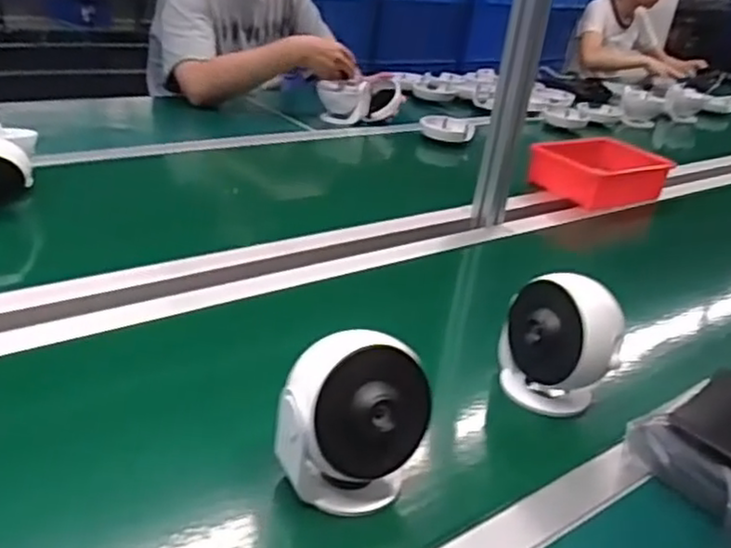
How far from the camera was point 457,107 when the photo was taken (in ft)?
6.05

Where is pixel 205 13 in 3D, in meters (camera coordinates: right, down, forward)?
(-0.375, -0.612, 1.663)

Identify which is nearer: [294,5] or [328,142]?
[328,142]

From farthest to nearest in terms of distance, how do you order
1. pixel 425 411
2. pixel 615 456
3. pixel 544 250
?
pixel 544 250
pixel 615 456
pixel 425 411

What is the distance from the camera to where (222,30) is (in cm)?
171.2

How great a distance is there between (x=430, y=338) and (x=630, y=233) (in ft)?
1.56

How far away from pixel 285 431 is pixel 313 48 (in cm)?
115.8

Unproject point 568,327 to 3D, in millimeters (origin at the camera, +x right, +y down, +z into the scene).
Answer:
(194, 51, 677)

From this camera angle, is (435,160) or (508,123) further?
(435,160)

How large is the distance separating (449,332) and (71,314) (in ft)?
2.13

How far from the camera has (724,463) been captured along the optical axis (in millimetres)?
584

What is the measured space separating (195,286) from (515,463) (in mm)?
466

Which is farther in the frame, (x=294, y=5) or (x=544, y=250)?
(x=294, y=5)

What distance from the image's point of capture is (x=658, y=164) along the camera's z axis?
1385mm

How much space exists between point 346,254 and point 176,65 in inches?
30.68

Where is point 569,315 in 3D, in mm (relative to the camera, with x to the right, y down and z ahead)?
(196, 40, 679)

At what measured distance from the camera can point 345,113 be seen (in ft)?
5.14

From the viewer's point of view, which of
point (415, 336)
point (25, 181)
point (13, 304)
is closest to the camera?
point (13, 304)

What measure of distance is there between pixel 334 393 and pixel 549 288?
0.28 meters

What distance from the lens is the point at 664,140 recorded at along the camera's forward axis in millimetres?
2109

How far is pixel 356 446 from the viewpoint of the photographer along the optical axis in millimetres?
529

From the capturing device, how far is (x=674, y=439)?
613mm

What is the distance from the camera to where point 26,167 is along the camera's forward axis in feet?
3.19
